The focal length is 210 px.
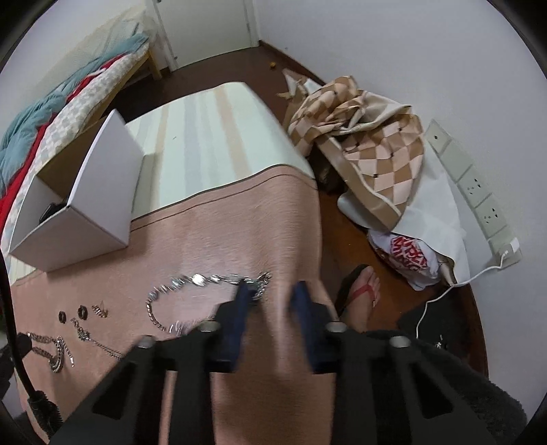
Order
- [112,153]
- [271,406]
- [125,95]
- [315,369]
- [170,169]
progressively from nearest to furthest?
[315,369] → [271,406] → [112,153] → [170,169] → [125,95]

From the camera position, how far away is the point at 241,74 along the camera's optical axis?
1.191 meters

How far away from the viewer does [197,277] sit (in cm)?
13.5

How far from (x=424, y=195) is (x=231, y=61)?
183.0 centimetres

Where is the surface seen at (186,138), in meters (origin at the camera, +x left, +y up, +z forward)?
(0.092, 0.101, 0.198)

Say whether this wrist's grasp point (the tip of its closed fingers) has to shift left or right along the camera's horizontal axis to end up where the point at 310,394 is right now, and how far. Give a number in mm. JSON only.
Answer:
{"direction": "right", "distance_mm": 22}

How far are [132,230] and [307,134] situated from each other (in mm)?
446

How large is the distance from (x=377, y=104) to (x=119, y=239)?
0.702 meters

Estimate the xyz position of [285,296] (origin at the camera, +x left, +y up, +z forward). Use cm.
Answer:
(-0.8, -3.9, 12.5)

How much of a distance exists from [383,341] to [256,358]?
74mm

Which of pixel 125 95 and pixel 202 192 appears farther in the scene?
pixel 125 95

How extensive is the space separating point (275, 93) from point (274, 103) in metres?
0.117

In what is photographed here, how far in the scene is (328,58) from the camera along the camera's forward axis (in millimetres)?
747

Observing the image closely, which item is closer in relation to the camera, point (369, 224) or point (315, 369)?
point (315, 369)

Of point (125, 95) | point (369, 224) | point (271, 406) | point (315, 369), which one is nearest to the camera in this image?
point (315, 369)

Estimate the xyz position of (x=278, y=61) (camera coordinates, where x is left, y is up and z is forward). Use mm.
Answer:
(-48, 1363, 1270)

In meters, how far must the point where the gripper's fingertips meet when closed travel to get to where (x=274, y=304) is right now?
0.010

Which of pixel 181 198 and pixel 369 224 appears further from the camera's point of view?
pixel 369 224

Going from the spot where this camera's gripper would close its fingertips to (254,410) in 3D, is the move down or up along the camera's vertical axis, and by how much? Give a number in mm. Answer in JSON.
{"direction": "down", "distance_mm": 72}

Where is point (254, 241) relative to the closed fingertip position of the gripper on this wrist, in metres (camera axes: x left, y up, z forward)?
(0.013, 0.031, 0.012)

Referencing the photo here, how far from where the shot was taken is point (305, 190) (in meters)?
0.166

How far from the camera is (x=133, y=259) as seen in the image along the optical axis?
0.145 m

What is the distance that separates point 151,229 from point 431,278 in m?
0.582

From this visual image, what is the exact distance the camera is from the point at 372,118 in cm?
48.8

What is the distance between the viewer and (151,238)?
151mm

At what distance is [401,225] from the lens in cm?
43.4

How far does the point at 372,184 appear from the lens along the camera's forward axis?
1.517ft
